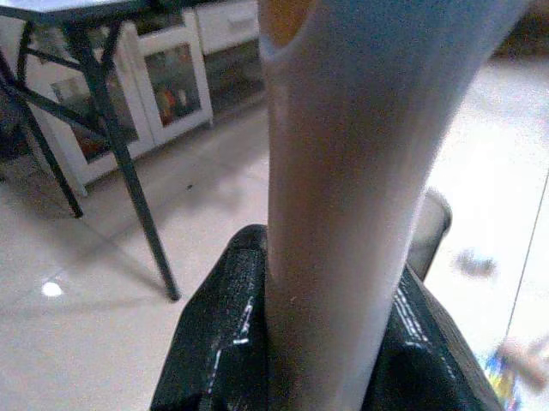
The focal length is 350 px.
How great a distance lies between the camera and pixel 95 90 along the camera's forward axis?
0.586 meters

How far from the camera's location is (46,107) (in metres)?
0.764

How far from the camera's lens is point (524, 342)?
739 mm

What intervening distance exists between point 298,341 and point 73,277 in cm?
109.3

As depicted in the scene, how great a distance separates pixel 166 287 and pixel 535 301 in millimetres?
877

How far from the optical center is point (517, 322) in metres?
0.779

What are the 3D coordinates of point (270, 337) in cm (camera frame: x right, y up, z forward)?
(-0.1, -2.3, 6.1)

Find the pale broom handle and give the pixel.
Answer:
(359, 170)

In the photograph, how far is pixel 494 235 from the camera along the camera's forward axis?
98.4 centimetres

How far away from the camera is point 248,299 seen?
0.060m

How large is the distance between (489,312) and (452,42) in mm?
928

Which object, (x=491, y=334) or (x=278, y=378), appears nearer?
(x=278, y=378)

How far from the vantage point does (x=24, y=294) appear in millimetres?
940

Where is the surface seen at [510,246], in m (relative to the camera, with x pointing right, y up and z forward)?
(0.636, -0.114, 0.950)

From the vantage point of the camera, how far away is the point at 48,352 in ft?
2.641

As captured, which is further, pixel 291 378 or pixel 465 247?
pixel 465 247

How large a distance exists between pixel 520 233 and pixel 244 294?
45.43 inches

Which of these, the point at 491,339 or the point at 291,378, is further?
the point at 491,339
